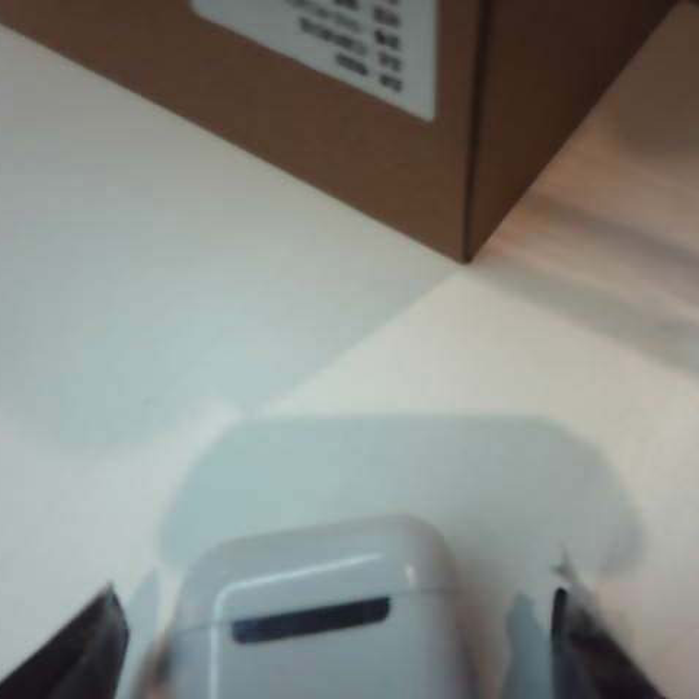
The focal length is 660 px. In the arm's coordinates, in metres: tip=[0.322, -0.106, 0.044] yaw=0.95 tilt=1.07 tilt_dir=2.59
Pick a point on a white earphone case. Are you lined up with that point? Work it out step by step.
White earphone case: pixel (321, 612)
Going straight down, the gripper lands at: (356, 640)
Error right in the image ~ -0.007 m
Error up in the image ~ 0.004 m
Image right, in the arm's axes = (cos(yaw), sin(yaw)) = (cos(0.95), sin(0.95)) = (0.582, 0.813)
Image up, in the arm's axes = (-sin(yaw), cos(yaw)) = (-0.813, 0.582)
Move = error right * image right + error up * image up = -0.007 * (0.582, 0.813) + 0.004 * (-0.813, 0.582) = (-0.007, -0.003) m
Goal = tip + move = (0.322, -0.106) + (-0.007, -0.003) = (0.315, -0.109) m
Length of the move = sqrt((-0.007)**2 + (-0.003)**2) = 0.008 m
Lined up (within 0.02 m)? 0.008 < 0.02, so yes
